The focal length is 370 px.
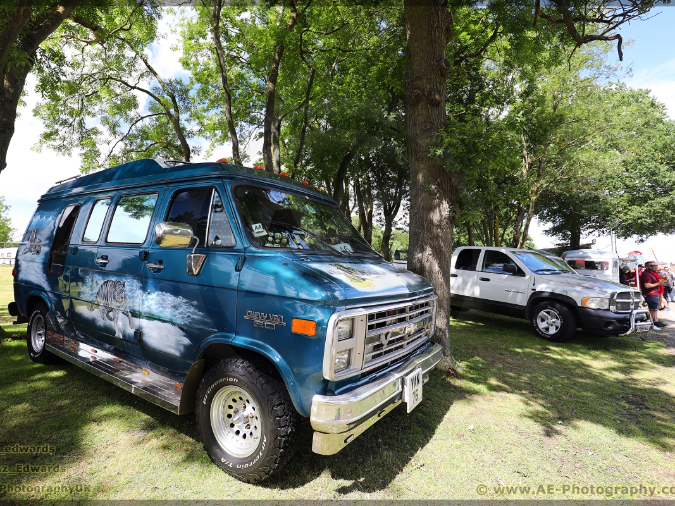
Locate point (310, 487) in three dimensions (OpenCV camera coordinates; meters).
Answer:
(-0.22, 1.87, 2.93)

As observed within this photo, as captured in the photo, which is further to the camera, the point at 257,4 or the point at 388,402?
the point at 257,4

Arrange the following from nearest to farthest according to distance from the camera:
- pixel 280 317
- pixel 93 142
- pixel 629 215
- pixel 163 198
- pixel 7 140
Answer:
pixel 280 317 < pixel 163 198 < pixel 7 140 < pixel 93 142 < pixel 629 215

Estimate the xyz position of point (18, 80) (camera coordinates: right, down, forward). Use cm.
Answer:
(-560, -302, 642)

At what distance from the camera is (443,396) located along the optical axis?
476cm

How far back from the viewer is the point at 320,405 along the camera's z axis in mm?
2514

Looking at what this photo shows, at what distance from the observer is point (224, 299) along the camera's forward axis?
119 inches

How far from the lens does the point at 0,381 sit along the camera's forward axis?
4602mm

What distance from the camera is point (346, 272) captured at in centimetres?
303

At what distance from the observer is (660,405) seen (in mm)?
4886

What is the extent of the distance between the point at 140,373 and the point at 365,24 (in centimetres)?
1162

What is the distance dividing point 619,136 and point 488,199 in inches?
564

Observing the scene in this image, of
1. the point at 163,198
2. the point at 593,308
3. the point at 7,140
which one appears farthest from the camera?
the point at 593,308

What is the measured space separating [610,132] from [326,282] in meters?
19.3

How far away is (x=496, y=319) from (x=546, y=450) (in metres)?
7.58

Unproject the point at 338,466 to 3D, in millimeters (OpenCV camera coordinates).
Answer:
(9, 1858, 3219)

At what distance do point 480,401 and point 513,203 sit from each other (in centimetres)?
1917

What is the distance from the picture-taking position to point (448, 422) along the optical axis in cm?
410

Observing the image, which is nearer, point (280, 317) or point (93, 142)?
point (280, 317)

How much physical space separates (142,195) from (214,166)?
1120mm

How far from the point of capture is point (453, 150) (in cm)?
522

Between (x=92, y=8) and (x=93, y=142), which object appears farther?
(x=93, y=142)

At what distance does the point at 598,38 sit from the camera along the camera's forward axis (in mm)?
5826
